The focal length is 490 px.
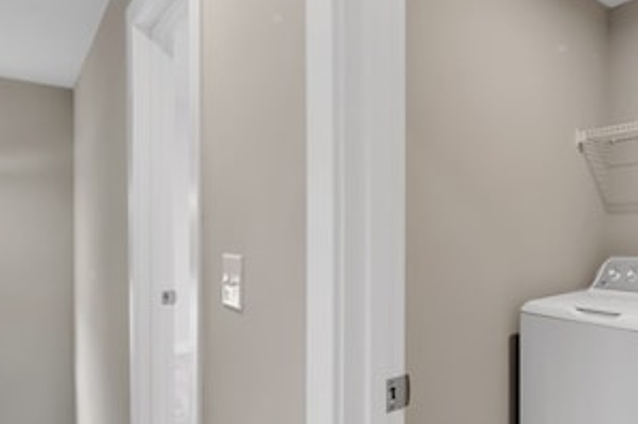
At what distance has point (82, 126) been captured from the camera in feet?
13.1

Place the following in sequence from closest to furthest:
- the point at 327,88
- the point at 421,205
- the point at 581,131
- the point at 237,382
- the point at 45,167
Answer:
1. the point at 327,88
2. the point at 237,382
3. the point at 421,205
4. the point at 581,131
5. the point at 45,167

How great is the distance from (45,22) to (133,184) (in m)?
1.55

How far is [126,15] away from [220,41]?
1.18 meters

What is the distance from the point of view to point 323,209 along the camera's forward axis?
30.9 inches

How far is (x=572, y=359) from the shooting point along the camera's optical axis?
4.87 feet

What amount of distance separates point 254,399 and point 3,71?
3.95 metres

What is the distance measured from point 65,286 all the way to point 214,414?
3526 millimetres

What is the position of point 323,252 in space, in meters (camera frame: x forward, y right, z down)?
(0.78, 0.02, 0.06)

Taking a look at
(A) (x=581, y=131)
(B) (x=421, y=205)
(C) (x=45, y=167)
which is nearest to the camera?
(B) (x=421, y=205)

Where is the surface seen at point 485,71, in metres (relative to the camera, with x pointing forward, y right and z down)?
(1.75, 0.63, -0.52)

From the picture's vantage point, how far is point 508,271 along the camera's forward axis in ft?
5.80

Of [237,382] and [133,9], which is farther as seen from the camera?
[133,9]

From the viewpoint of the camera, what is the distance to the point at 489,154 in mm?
1747

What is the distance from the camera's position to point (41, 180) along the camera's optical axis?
442 centimetres

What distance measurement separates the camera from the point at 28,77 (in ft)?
14.3

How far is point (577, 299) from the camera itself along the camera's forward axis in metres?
1.72

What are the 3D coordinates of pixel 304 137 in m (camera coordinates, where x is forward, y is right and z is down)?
(0.88, -0.01, -0.12)

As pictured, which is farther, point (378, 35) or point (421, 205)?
point (421, 205)

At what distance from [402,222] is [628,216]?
69.1 inches

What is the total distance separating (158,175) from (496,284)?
4.54ft

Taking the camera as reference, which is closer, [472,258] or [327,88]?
[327,88]

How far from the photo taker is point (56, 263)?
14.5 feet
